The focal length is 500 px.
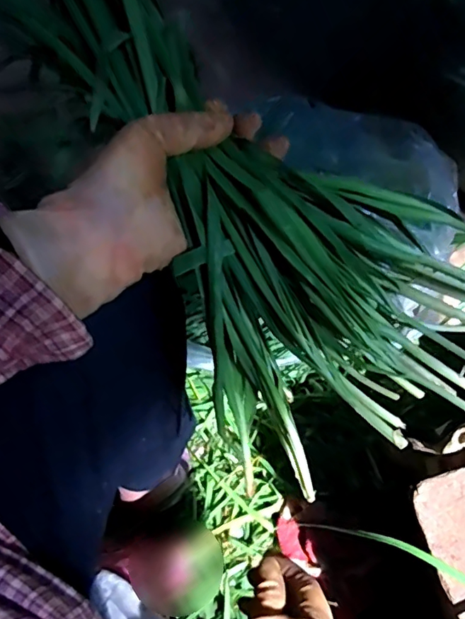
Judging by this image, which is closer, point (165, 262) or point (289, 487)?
point (165, 262)

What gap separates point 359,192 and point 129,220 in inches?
6.12

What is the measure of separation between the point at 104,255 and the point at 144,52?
0.123 m

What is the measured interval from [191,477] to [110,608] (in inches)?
9.61

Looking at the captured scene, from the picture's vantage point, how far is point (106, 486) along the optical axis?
41.7 centimetres

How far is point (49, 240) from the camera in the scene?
0.304 meters

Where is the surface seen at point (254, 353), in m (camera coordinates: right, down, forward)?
(0.016, 0.032, 0.342)

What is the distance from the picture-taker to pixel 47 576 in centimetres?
34.7

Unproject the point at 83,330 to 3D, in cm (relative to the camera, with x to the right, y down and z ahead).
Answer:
(-9.2, 1.6, 32.3)

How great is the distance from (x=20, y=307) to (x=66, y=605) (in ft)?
0.670

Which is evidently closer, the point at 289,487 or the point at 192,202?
the point at 192,202

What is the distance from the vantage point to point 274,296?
1.050ft

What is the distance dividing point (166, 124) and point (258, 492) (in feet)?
1.526

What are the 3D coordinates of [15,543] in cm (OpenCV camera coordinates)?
(-16.2, 17.6, 36.4)

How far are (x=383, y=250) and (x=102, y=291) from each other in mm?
179

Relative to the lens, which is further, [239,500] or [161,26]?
[239,500]

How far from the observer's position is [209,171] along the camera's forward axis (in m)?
0.336

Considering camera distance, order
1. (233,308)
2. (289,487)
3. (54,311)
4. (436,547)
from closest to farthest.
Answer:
(54,311), (233,308), (436,547), (289,487)

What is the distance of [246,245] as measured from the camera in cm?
32.3

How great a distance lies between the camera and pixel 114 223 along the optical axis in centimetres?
31.2

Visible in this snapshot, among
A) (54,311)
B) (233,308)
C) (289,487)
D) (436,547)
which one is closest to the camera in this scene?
(54,311)

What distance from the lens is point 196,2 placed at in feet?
3.638

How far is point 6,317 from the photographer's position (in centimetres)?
29.2
